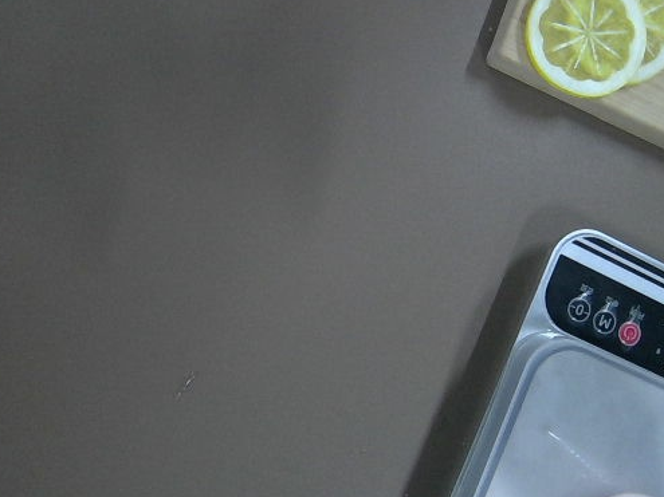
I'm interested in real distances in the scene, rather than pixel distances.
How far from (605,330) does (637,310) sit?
0.020 meters

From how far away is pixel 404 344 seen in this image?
0.300 m

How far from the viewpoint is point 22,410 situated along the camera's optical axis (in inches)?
10.74

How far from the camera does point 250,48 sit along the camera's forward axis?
0.952 feet

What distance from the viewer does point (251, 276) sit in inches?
11.38

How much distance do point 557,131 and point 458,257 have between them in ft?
0.271

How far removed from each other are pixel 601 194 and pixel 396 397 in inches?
5.80

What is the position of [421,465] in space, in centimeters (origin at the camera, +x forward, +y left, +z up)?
(30.1, -4.4, -10.6)

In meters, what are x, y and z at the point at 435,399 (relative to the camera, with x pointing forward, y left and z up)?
(0.302, -0.050, -0.074)

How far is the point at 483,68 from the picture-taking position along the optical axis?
0.308 m

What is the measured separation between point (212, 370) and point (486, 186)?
0.158 metres

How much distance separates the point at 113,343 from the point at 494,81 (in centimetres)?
22.0

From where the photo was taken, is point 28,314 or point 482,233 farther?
point 482,233

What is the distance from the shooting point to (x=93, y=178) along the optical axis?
279 millimetres

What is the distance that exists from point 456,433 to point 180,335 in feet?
0.462

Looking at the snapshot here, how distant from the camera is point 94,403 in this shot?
278 millimetres

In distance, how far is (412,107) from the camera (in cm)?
30.2

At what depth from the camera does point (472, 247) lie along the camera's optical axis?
306 millimetres

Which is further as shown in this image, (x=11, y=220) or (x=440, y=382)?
(x=440, y=382)

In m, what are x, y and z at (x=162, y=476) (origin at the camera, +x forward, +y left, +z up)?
(0.282, 0.076, -0.103)
